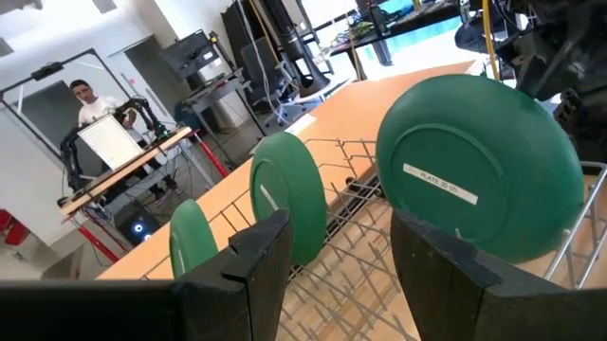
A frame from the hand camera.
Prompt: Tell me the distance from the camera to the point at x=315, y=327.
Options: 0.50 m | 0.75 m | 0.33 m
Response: 0.50 m

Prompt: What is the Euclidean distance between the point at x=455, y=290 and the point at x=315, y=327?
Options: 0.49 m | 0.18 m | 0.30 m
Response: 0.49 m

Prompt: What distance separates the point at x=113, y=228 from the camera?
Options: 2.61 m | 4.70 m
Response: 2.61 m

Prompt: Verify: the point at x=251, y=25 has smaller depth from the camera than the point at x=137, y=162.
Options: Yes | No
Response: No

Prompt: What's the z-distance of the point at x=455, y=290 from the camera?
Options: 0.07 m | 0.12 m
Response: 0.07 m

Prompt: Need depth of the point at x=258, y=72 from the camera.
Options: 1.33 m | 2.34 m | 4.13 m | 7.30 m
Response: 4.13 m

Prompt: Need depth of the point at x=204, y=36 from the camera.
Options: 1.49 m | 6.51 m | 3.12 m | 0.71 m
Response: 3.12 m

